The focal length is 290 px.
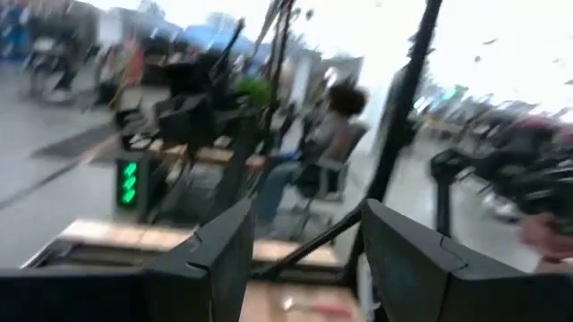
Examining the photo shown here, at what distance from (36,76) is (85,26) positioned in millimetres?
1154

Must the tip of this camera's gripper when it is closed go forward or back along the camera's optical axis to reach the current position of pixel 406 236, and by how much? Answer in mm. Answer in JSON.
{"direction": "back", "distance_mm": 35}

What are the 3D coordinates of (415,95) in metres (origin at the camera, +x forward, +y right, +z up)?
(0.612, 0.270, 0.144)

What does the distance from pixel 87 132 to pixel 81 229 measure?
12.606ft

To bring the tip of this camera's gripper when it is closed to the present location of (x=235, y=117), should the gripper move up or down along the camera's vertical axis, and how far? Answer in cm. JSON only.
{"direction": "up", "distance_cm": 7.8}

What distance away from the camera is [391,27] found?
4.327 metres

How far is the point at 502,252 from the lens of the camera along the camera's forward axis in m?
2.998

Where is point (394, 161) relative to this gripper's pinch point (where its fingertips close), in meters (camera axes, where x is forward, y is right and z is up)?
(0.540, 0.228, 0.023)

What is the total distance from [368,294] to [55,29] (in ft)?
19.133

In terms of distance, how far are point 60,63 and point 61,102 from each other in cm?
60.9

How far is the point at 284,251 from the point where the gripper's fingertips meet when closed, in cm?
72.8

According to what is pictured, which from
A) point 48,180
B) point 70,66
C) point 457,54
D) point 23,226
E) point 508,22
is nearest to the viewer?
point 23,226

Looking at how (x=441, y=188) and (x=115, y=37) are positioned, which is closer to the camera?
(x=441, y=188)

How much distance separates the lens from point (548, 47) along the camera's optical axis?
11.374ft

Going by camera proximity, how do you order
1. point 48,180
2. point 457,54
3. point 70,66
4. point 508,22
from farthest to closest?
1. point 70,66
2. point 457,54
3. point 508,22
4. point 48,180

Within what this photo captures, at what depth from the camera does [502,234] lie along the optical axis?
11.265 ft

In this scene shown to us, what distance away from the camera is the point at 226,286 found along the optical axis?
0.230 feet

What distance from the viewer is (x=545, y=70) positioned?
11.560 ft

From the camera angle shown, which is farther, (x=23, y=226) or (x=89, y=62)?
(x=89, y=62)

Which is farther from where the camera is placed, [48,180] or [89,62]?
[89,62]

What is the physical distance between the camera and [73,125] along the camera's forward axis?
4.012 metres

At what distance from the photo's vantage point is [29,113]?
4103 millimetres

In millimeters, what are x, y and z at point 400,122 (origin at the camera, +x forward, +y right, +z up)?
(624, 242, 89)

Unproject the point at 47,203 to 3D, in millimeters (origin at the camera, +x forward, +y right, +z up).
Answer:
(2268, -1902, -319)

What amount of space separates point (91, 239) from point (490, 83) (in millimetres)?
4788

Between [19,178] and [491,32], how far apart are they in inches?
214.11

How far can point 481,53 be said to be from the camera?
390.6 cm
